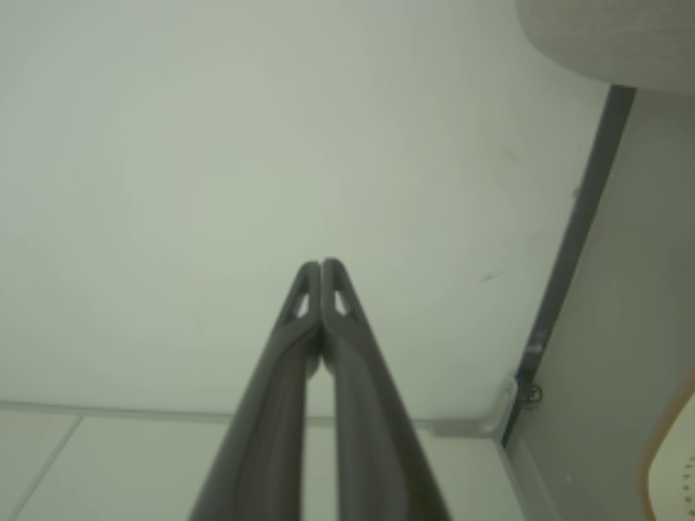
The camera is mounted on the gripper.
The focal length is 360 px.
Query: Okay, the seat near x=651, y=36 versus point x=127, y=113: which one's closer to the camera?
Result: the seat near x=651, y=36
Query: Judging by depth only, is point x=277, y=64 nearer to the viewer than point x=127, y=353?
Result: yes
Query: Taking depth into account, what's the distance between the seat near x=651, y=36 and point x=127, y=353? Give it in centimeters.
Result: approximately 113.5 cm
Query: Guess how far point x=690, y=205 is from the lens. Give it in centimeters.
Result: approximately 60.8 cm
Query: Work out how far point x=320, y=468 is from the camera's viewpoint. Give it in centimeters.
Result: approximately 84.1 cm
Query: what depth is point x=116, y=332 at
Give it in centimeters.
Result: approximately 89.3 cm
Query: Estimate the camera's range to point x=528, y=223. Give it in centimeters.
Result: approximately 81.5 cm
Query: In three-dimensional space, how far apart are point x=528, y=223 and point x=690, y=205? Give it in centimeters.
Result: approximately 25.5 cm
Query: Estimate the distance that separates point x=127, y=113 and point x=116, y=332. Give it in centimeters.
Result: approximately 57.1 cm
